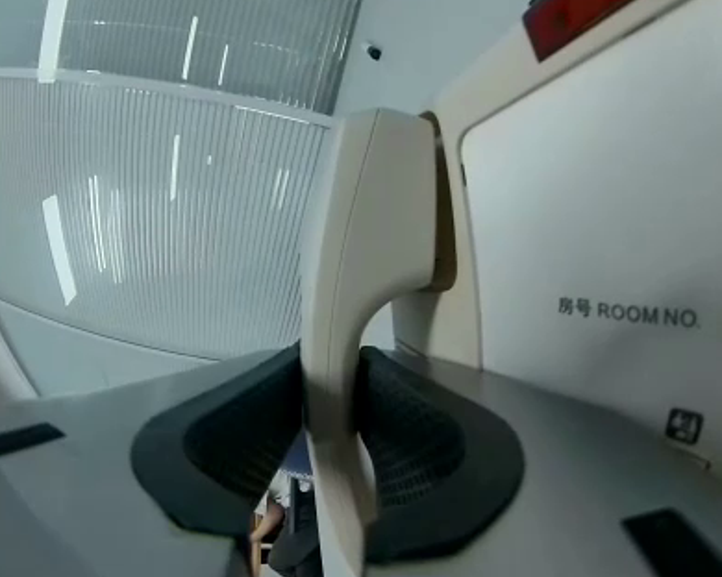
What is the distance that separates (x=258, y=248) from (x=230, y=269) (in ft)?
0.429

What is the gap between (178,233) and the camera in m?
0.773

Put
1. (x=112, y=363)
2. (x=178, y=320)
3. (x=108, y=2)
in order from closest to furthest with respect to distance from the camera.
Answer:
(x=108, y=2) < (x=178, y=320) < (x=112, y=363)

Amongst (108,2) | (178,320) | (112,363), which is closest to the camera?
(108,2)

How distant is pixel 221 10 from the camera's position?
1.369 feet

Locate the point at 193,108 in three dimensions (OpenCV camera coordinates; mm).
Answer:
(-442, -456, 556)

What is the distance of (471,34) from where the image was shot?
0.154m

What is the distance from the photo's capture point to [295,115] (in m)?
0.626

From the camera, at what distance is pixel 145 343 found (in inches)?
41.36

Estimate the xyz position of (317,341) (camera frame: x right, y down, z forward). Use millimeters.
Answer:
(-14, 17, 93)

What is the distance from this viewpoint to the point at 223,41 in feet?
1.544

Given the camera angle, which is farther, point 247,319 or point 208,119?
point 247,319

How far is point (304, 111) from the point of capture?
62.5 centimetres

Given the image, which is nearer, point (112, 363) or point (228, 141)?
point (228, 141)

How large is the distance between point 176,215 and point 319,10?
2.368 feet

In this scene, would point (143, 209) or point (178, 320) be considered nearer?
point (143, 209)

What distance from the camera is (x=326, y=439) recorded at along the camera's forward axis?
10.4 cm

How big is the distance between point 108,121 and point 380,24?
2.547ft

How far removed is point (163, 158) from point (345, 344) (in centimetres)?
84.5

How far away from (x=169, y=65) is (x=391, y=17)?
0.595 meters

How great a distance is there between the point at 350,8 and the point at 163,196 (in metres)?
0.760

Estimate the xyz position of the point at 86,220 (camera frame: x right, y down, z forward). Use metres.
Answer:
(-0.917, -0.171, 0.672)

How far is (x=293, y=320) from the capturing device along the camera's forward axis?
42.99 inches
